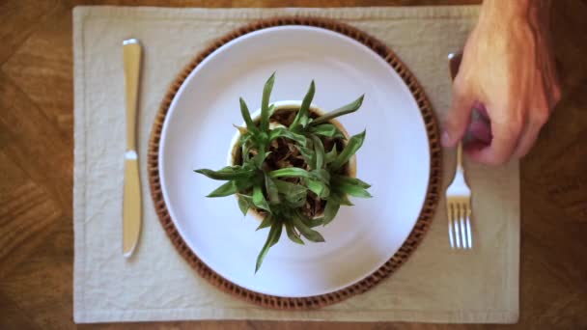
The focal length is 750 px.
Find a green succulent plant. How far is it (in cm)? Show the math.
Pixel: (292, 168)
Opposite edges: (257, 270), (313, 81)
Apparent size = sqrt((313 - 257)^2 + (270 - 81)^2) = 197 px
Real size ≈ 17.0 cm
Distance from the camera = focal length * real size / apparent size = 750 * 17.0 / 197 = 64.7 cm
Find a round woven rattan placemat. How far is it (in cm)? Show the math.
Pixel: (382, 268)
Opposite edges: (174, 242), (429, 103)
Apparent size = sqrt((429 - 174)^2 + (242 - 103)^2) = 290 px
Real size ≈ 30.9 cm
Distance from the camera = focal length * real size / apparent size = 750 * 30.9 / 290 = 79.9 cm
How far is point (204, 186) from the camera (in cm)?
78.1
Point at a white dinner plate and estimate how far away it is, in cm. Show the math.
Pixel: (334, 90)
Opposite edges: (185, 82), (405, 236)
Apparent size = sqrt((405 - 185)^2 + (236 - 82)^2) = 269 px
Real size ≈ 27.8 cm
Distance from the camera = focal length * real size / apparent size = 750 * 27.8 / 269 = 77.5 cm
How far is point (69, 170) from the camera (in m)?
0.84
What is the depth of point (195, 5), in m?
0.83
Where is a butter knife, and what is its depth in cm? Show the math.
Pixel: (130, 149)
Opposite edges: (130, 255), (132, 39)
Apparent size = sqrt((132 - 130)^2 + (255 - 39)^2) = 216 px
Real size ≈ 23.7 cm
Distance from the camera = focal length * real size / apparent size = 750 * 23.7 / 216 = 82.3 cm
